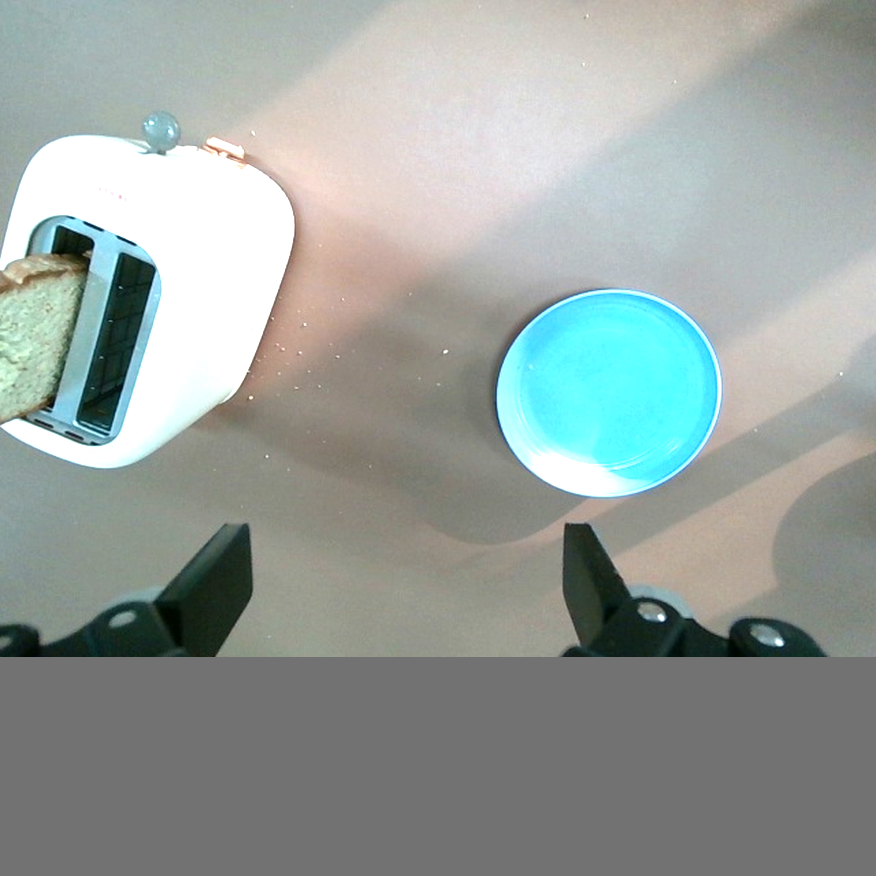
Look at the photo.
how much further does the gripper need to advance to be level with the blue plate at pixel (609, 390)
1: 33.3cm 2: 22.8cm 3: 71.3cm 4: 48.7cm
1: 33.3cm
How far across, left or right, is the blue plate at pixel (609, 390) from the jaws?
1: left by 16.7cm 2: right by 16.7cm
2: right by 16.7cm
